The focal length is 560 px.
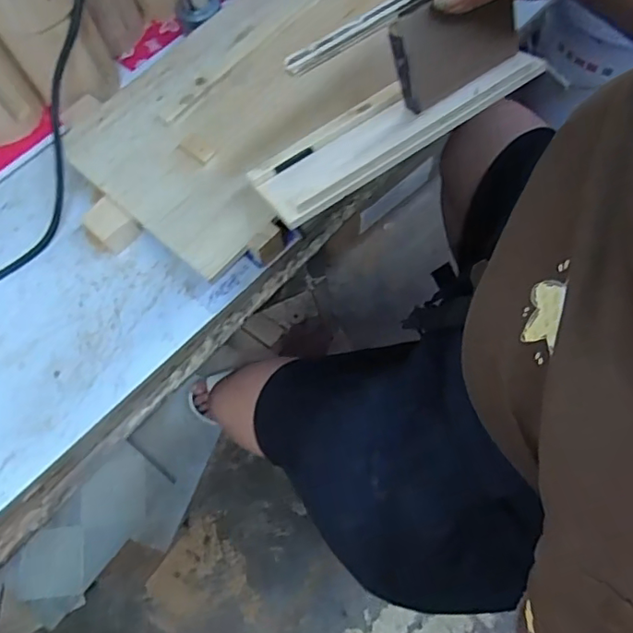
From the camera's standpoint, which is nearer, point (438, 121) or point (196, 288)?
point (438, 121)

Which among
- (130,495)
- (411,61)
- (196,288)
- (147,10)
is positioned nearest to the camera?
(411,61)

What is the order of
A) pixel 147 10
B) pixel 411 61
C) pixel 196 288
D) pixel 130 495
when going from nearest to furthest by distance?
pixel 411 61 < pixel 196 288 < pixel 147 10 < pixel 130 495

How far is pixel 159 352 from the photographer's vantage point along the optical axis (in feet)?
1.492

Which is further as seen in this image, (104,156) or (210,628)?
(210,628)

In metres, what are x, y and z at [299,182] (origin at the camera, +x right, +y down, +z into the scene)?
(-0.013, -0.101, 0.419)

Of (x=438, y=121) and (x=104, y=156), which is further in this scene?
(x=104, y=156)

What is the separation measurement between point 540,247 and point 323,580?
0.890 meters

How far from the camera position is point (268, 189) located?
0.429 meters

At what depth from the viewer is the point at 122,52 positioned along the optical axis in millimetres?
586

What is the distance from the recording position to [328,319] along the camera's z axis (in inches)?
46.64

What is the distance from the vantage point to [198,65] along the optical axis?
529 mm

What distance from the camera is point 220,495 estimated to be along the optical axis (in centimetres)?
105.8

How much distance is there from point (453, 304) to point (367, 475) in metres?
0.171

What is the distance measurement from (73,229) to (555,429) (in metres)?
0.441

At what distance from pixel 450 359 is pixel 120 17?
0.472 metres

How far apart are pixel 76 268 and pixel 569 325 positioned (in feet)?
1.354

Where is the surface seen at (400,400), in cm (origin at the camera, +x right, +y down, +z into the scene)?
(7.7, 7.6, 51.4)

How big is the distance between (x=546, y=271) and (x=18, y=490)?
39.1cm

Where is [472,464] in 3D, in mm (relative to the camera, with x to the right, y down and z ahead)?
(125, 118, 448)

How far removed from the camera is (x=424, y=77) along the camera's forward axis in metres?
0.421

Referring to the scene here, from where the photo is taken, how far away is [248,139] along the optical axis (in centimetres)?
49.8

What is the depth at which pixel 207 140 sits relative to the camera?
49.2cm
